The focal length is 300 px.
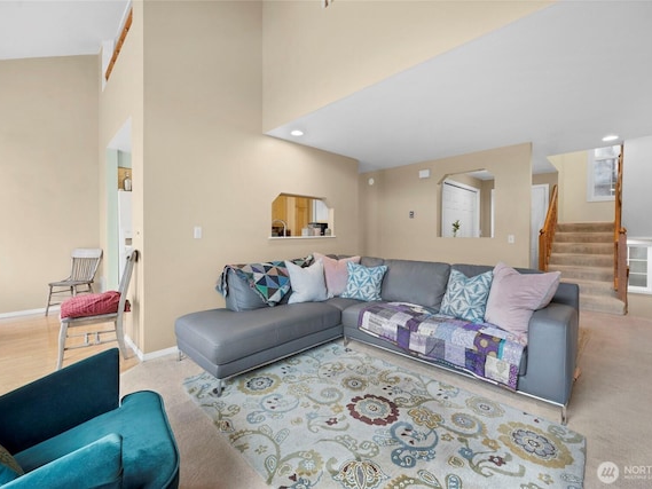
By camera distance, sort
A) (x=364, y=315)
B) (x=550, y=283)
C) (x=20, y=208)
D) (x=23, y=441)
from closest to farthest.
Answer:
(x=23, y=441), (x=550, y=283), (x=364, y=315), (x=20, y=208)

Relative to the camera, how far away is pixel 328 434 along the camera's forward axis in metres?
1.69

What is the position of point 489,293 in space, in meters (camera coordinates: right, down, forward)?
(1.34, 0.40, 2.39)

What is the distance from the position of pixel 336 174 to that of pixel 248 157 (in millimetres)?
1514

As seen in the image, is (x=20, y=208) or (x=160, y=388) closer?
(x=160, y=388)

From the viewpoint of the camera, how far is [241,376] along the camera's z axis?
2419 millimetres

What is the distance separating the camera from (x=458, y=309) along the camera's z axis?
8.20 ft

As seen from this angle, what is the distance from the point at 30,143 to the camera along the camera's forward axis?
4.27m

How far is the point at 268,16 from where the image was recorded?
3500 millimetres

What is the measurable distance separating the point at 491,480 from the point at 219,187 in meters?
3.16

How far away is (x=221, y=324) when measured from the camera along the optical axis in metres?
2.37

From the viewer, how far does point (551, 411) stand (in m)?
1.89

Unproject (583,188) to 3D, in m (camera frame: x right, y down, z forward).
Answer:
(5.61, -1.22, 6.30)

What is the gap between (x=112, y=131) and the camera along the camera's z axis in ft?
12.7

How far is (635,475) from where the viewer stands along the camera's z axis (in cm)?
137

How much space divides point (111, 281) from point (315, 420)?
13.3 feet

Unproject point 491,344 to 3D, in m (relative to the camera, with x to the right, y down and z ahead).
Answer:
(1.13, 0.68, 2.00)

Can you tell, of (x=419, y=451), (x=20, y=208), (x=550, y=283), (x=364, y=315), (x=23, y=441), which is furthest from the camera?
(x=20, y=208)

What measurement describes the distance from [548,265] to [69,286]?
7.67m

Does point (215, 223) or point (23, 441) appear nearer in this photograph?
point (23, 441)

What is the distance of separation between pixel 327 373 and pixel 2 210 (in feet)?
15.9

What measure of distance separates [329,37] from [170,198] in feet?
7.05

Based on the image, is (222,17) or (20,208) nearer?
(222,17)
